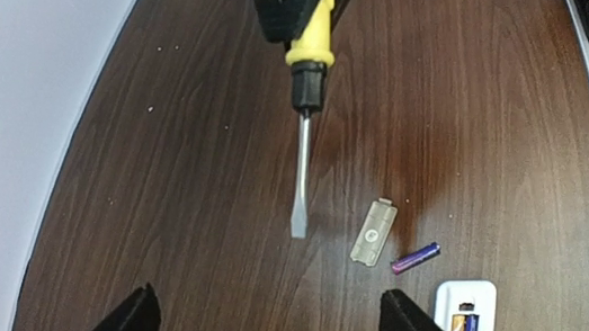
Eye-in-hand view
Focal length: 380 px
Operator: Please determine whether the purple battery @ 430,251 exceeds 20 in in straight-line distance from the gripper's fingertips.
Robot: no
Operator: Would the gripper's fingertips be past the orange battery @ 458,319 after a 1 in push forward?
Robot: no
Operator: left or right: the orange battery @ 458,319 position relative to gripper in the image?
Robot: right
